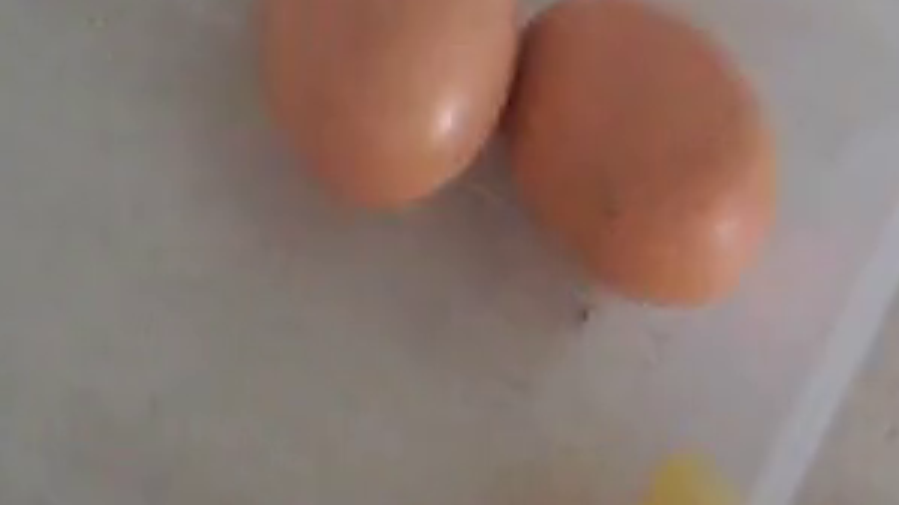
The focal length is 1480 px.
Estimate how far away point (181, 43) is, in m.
0.255
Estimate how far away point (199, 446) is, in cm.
24.7
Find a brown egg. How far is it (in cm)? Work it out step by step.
Pixel: (386, 7)
Opposite edges: (263, 33), (515, 33)
Apparent size = 515 - 263 = 252 px
Actual size ~ 4.0 cm
Depth = focal length * actual size / apparent size = 1480 * 4.0 / 252 = 23.5 cm
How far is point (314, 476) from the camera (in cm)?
25.2
